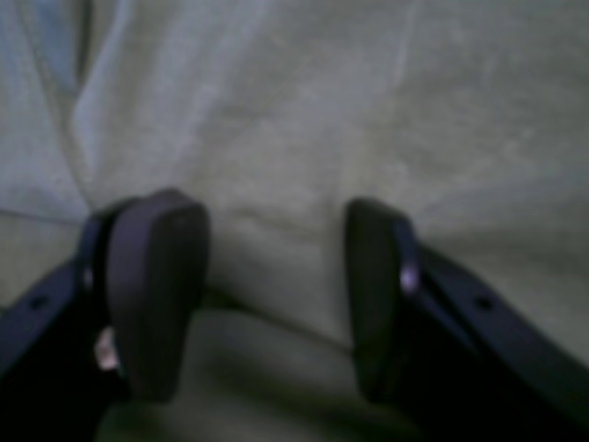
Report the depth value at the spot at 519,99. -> 4.9 inches
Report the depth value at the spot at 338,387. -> 4.1 inches
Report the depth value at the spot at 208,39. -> 5.2 inches
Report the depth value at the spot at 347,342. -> 4.1 inches
